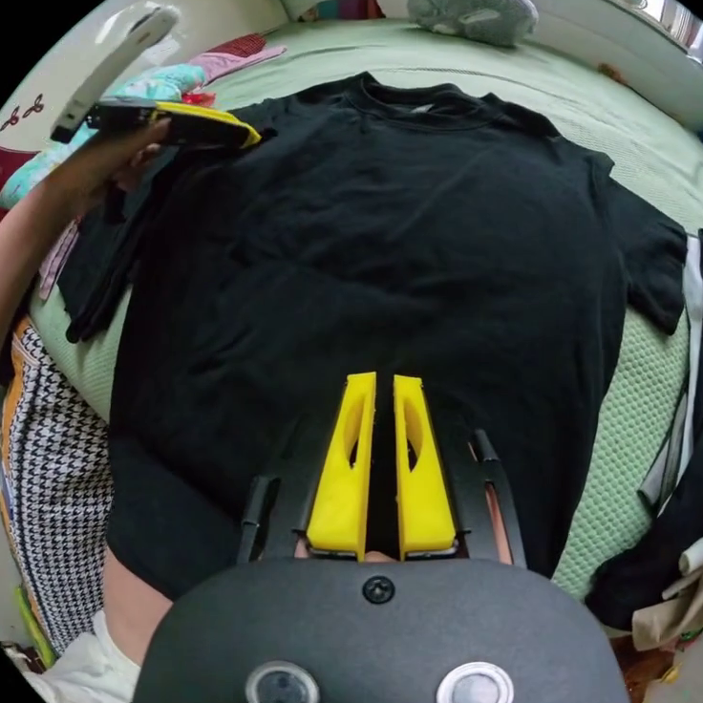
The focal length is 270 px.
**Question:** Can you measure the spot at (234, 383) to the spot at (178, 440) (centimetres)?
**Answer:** 7.4 centimetres

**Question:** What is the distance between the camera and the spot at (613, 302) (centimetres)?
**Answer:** 12.3 centimetres

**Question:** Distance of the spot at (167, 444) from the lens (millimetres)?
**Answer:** 183 millimetres

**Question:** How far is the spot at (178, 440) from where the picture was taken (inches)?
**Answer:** 7.1 inches

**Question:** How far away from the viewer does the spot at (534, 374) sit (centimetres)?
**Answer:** 13.0 centimetres

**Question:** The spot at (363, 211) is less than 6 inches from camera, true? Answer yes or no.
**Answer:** no

